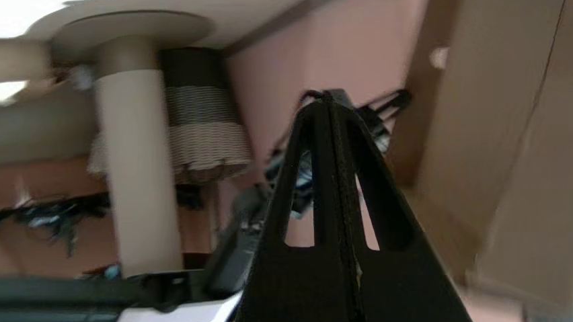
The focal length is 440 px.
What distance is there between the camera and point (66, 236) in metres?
0.973

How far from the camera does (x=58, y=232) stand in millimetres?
956

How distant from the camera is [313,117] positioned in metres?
0.115

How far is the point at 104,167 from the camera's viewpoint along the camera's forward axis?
2.889 ft

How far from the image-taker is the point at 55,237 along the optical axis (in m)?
0.956

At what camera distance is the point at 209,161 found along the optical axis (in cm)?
91.8

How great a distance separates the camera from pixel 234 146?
0.943 metres

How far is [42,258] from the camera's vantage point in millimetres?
952

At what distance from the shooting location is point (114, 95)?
799 mm
